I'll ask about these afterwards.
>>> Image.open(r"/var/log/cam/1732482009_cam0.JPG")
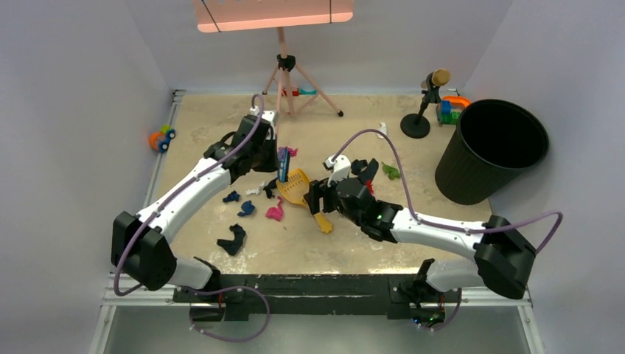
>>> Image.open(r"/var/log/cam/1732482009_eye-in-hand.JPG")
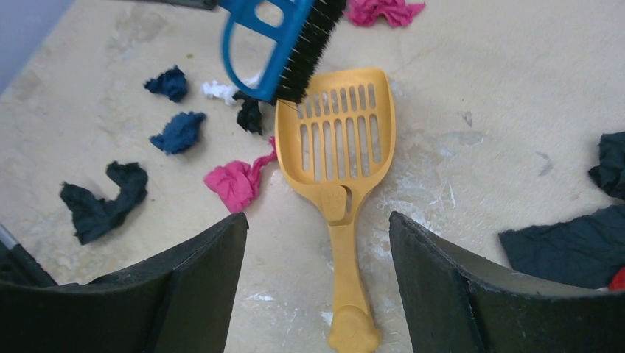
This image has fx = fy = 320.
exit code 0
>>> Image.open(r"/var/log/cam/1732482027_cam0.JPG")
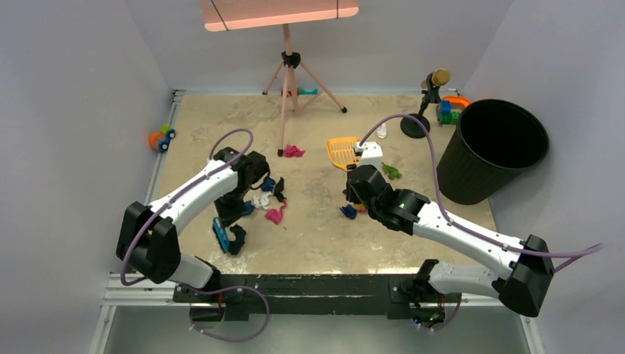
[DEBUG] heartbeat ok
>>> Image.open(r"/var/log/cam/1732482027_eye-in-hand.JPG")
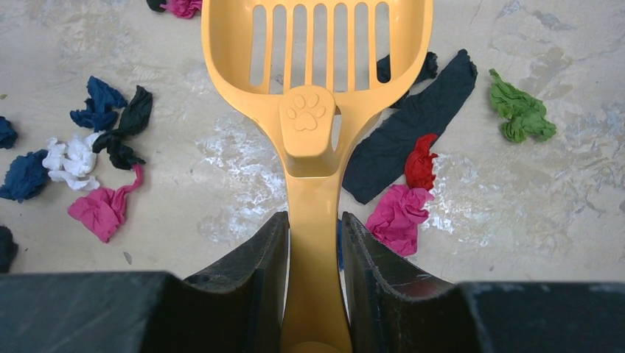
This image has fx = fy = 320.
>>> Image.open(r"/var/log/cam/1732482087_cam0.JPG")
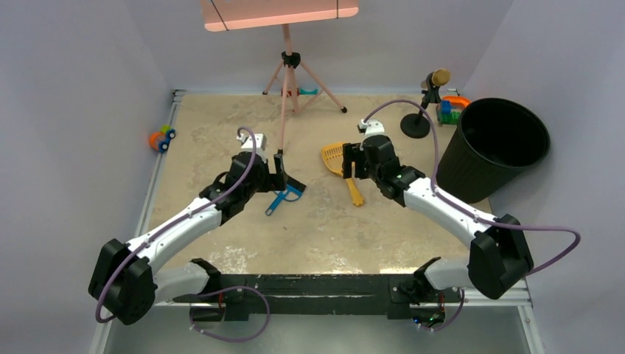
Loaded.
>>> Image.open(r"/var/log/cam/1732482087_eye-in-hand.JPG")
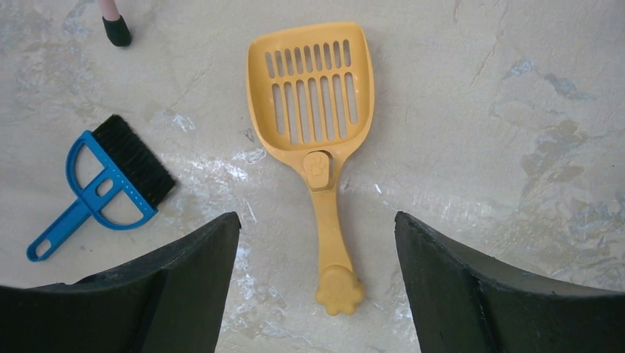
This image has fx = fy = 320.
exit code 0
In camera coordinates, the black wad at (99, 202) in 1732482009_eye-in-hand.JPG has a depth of 336 millimetres.
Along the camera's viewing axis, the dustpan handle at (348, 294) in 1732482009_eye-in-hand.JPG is 246 millimetres out.
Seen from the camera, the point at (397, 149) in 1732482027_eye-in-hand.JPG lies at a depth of 307 millimetres.
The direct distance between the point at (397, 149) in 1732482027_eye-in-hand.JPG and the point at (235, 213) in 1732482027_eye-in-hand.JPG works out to 170 millimetres.
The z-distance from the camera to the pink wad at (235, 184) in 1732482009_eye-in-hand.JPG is 300 millimetres.
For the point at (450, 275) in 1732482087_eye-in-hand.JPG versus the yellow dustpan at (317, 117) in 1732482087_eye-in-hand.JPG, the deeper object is the yellow dustpan at (317, 117) in 1732482087_eye-in-hand.JPG.
